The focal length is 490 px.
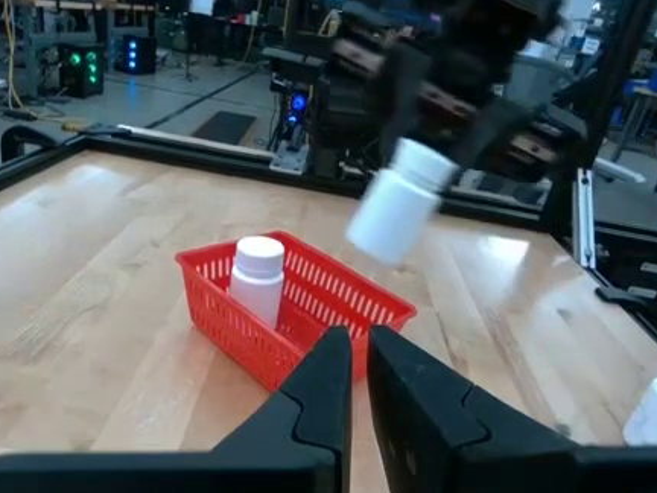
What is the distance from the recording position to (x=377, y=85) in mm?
329

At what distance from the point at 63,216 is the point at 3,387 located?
26.1 cm

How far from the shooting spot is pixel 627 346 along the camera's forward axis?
1.595 feet

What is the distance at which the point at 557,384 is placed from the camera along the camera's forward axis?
405 mm

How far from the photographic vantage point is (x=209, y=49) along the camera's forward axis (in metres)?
4.625

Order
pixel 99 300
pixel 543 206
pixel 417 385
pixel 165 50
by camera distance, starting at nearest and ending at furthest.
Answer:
pixel 417 385 → pixel 99 300 → pixel 543 206 → pixel 165 50

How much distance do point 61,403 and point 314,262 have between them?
215mm

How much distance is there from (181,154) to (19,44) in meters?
3.727

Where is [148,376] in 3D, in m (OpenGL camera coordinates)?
(-0.121, -0.087, -0.324)

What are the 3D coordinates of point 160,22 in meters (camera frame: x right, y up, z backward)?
(-1.566, 2.085, -4.533)

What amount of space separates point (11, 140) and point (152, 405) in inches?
20.66

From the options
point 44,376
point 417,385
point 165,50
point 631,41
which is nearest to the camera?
point 417,385

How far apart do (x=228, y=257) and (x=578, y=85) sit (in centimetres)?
55.4

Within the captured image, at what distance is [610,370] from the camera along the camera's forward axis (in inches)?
17.31

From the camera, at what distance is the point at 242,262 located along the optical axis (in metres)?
0.356

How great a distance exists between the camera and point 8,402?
282mm

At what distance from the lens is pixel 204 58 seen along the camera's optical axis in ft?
15.285

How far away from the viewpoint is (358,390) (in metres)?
0.350

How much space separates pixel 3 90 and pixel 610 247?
4110mm

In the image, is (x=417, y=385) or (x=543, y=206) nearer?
(x=417, y=385)

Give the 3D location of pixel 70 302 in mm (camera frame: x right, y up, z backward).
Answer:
(-205, -44, -381)

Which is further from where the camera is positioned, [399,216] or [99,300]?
[99,300]

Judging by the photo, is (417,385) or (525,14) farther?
(525,14)
